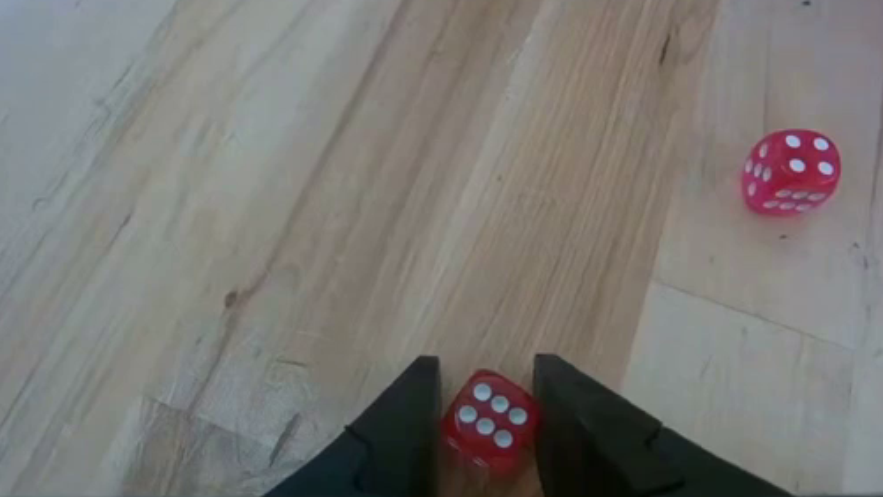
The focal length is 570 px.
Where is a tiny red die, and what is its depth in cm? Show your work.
Position in the image: (490, 420)
Edge pixels: (467, 459), (517, 384)
Apparent span = sqrt((517 - 467)^2 + (459 - 384)^2) = 90 px
True span: about 1.6 cm
Depth = focal length * true span / apparent span = 570 * 1.6 / 90 = 10.1 cm
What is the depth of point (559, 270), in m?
0.12
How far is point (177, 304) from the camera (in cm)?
11.5
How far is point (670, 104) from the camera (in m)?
0.13
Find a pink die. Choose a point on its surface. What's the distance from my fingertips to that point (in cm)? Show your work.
Where the fingertips would meet: pixel (489, 382), depth: about 11.0 cm
Pink die: pixel (792, 168), depth: about 11.5 cm
Forward = object depth - fingertip depth = 11.5 - 11.0 = 0.5 cm
Right of the fingertips: about 6.2 cm
Down from the fingertips: about -4.2 cm
Total distance = sqrt(forward^2 + right^2 + down^2) = sqrt(0.5^2 + 6.2^2 + (-4.2)^2) = 7.5 cm
